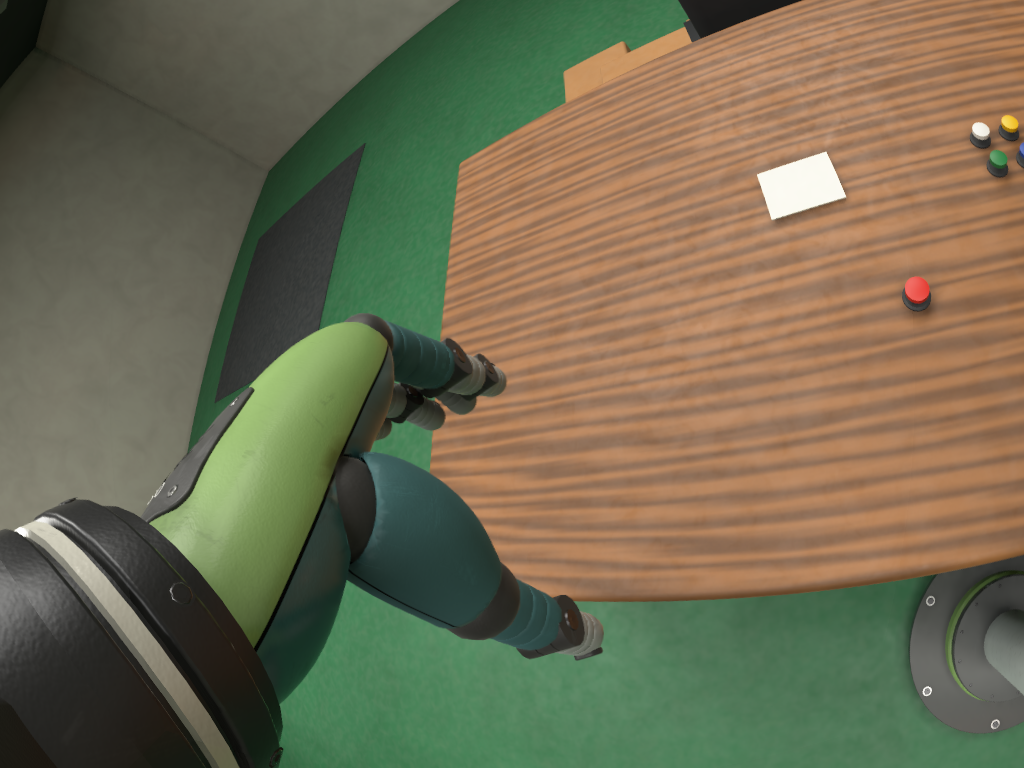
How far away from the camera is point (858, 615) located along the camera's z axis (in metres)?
1.07

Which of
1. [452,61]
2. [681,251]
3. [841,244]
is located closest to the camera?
[841,244]

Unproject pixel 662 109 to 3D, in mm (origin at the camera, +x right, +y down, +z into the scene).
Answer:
(313, -570, 930)

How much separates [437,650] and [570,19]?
12.266ft

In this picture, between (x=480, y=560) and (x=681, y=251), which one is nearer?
(x=480, y=560)

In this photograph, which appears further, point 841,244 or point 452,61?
point 452,61

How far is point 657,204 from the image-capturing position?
0.87m

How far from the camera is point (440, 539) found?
10.0cm

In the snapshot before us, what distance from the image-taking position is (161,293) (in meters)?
5.09

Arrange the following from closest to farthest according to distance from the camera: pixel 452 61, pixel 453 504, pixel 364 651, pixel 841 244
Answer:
pixel 453 504 < pixel 841 244 < pixel 364 651 < pixel 452 61

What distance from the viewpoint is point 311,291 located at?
12.493ft

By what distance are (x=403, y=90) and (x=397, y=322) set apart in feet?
8.95

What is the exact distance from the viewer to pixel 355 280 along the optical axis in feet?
11.07

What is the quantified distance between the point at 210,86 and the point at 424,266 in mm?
5064

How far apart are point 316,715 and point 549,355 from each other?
263.8 cm

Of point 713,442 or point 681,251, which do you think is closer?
point 713,442

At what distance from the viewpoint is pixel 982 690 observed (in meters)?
0.68

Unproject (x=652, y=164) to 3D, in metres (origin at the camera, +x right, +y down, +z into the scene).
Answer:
(0.272, -0.424, 0.905)

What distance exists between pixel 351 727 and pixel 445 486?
2.77 m

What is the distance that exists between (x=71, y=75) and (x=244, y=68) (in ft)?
8.67

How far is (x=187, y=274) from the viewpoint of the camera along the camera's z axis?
5.41 metres

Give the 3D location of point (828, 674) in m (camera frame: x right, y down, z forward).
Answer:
(0.867, 0.796, 1.059)

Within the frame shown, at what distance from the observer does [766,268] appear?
2.299 ft
